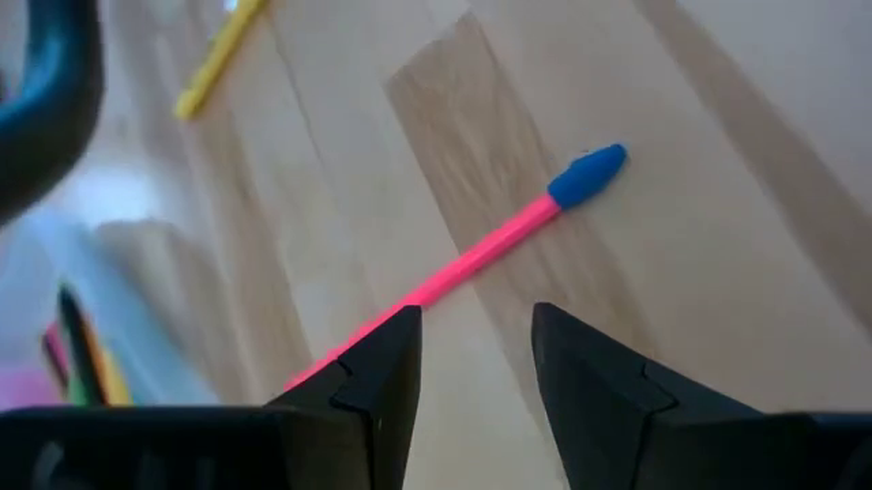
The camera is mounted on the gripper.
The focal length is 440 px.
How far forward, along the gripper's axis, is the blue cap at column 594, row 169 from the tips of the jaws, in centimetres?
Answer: 3.9 centimetres
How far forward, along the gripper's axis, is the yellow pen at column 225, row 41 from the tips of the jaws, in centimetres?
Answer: 16.1 centimetres
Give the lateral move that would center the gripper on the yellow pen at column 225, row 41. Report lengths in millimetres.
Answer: left 125 millimetres
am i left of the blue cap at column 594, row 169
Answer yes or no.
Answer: yes
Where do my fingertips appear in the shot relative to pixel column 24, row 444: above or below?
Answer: above
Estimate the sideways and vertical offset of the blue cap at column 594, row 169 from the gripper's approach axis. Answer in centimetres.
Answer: right 3.7 centimetres; up 3.2 centimetres
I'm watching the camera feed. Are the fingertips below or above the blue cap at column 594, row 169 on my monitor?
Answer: below
